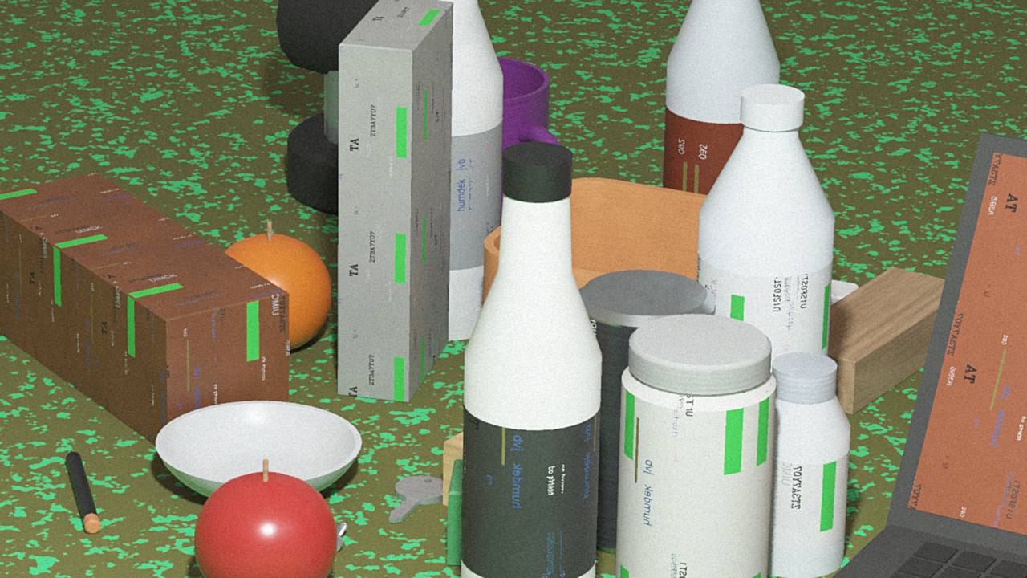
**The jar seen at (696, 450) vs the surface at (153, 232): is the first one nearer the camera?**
Yes

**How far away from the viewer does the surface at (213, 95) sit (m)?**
2.47

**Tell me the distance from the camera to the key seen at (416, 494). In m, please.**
1.92

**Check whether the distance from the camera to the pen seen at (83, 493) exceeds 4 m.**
No

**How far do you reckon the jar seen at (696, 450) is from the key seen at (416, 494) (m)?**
0.20

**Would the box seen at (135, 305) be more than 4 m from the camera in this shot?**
No

